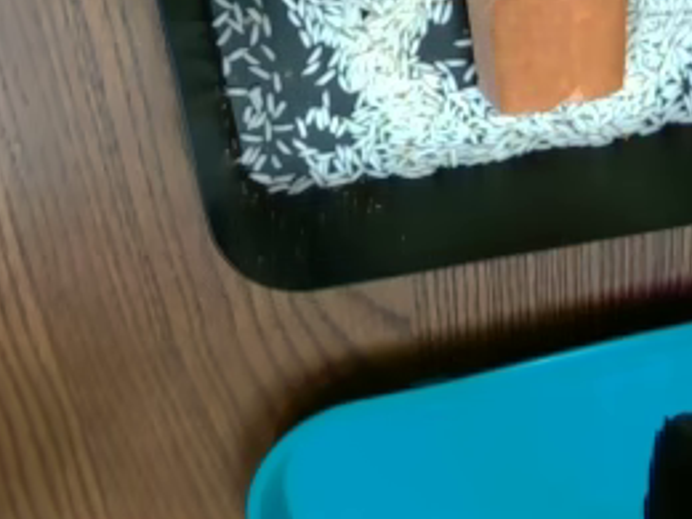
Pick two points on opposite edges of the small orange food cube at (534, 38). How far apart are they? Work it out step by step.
Real size ≈ 3.9 cm
Endpoints: (475, 42), (626, 32)
Size in pixels = √((626 - 475)² + (42 - 32)²) = 151 px
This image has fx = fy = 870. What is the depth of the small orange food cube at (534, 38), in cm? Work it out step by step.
Distance = focal length · real size / size in pixels = 870 · 3.9 / 151 = 22.5 cm
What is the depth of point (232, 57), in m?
0.249
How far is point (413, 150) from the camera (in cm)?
26.1
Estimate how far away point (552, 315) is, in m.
0.292
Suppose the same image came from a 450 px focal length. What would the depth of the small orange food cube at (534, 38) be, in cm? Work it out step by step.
Distance = focal length · real size / size in pixels = 450 · 3.9 / 151 = 11.6 cm
